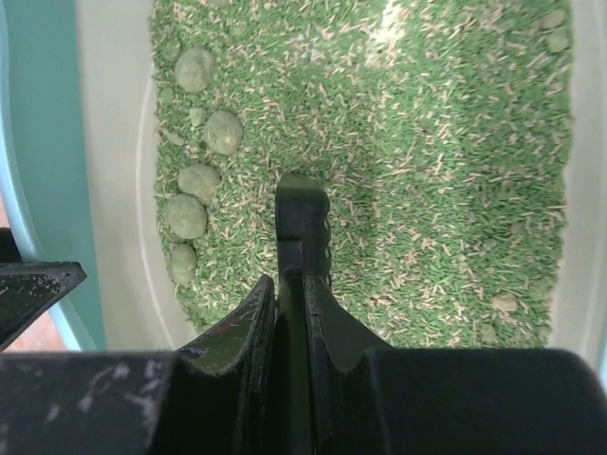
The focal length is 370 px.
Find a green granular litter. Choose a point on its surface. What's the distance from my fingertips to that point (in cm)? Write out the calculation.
Where the fingertips would meet: at (293, 281), depth ≈ 14.9 cm
Green granular litter: at (455, 142), depth ≈ 23.1 cm
Forward = object depth - fingertip depth = 23.1 - 14.9 = 8.2 cm
Right of the fingertips ≈ 9.9 cm
Down from the fingertips ≈ -7.5 cm
Distance = √(forward² + right² + down²) = √(8.2² + 9.9² + (-7.5)²) = 14.9 cm
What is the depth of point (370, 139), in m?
0.253
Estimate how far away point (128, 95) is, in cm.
28.7
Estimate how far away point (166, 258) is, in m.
0.310
